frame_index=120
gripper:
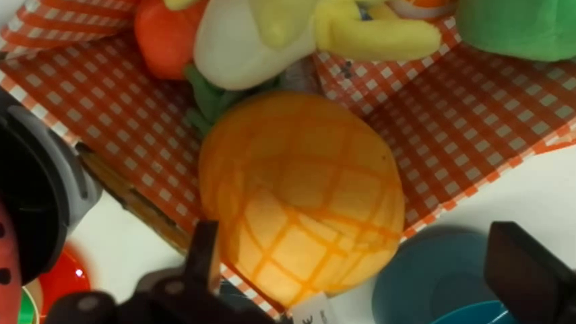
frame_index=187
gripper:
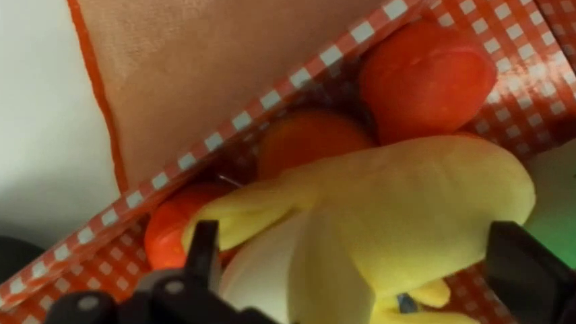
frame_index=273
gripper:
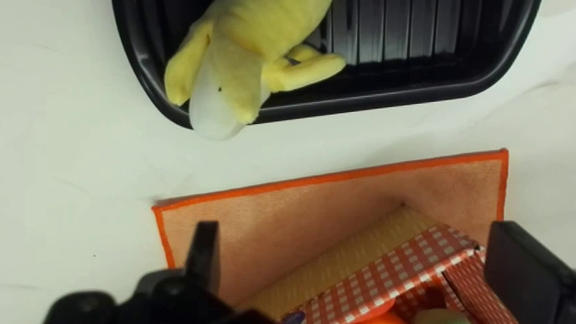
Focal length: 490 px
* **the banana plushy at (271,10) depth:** 10.5 inches
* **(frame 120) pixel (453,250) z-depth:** 12.7 inches
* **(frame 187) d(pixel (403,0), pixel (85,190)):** 7.6 inches
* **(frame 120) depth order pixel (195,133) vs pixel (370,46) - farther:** pixel (195,133)
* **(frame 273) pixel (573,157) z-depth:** 16.1 inches
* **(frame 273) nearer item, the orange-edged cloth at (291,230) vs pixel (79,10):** pixel (79,10)
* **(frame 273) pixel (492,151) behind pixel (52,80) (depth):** 2.9 inches
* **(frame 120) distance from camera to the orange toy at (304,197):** 7.0 inches
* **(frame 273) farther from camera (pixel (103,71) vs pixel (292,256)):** pixel (292,256)
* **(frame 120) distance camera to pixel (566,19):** 7.7 inches
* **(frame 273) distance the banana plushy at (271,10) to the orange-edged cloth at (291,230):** 7.4 inches
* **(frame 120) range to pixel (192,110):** 10.2 inches
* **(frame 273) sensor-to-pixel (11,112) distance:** 12.8 inches
